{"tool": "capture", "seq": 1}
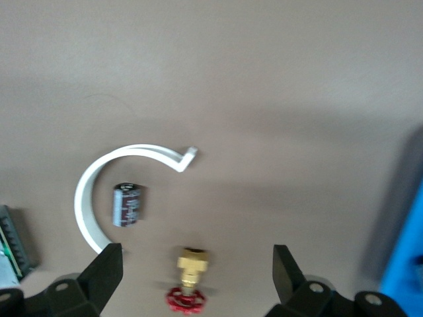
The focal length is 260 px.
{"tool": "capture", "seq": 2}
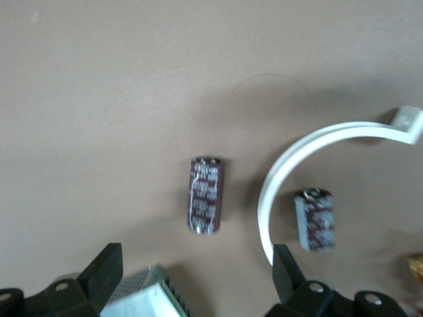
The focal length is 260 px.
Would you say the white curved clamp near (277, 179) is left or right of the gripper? right
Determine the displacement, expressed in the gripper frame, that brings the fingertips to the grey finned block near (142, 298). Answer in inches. 2.1 left; 2.5 down; 2.2 forward
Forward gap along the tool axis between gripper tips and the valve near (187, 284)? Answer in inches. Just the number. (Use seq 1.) 6.0
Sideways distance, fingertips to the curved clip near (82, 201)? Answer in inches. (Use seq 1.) 5.9 left
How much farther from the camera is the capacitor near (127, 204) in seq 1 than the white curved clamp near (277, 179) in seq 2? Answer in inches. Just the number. 4.0
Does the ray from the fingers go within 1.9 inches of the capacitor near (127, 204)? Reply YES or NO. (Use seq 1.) NO
